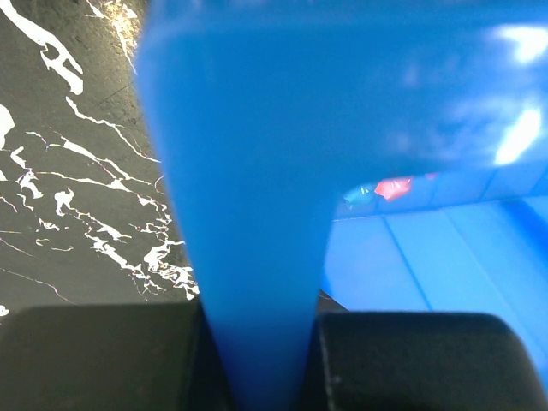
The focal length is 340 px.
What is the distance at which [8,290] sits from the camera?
24.9 cm

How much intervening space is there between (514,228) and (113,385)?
0.222m

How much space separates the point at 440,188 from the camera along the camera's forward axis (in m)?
0.190

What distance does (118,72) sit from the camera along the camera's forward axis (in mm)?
169

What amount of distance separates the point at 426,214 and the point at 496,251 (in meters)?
0.040

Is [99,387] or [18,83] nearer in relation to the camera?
[99,387]

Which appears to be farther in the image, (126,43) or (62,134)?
(62,134)

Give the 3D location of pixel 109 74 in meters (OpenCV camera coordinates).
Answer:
(-0.085, -0.068, 0.169)

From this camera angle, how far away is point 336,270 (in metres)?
0.171

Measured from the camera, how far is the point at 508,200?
205 mm

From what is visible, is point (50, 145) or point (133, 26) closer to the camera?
point (133, 26)

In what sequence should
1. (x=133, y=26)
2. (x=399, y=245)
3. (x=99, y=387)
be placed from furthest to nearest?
1. (x=399, y=245)
2. (x=133, y=26)
3. (x=99, y=387)

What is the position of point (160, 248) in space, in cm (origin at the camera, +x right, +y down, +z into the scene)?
(-8.9, 3.1, 25.8)

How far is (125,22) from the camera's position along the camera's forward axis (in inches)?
6.11

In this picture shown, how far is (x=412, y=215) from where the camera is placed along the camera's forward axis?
0.196 meters

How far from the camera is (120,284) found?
27.5 cm

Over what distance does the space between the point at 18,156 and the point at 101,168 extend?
0.138 ft

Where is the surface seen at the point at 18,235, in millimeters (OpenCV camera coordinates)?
(-171, 18, 219)

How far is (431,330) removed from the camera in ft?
0.106

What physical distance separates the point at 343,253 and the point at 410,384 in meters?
0.151

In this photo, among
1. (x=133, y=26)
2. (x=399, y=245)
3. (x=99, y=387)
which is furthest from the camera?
(x=399, y=245)

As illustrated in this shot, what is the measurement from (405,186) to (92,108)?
176 millimetres

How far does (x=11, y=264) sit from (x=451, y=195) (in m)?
0.297
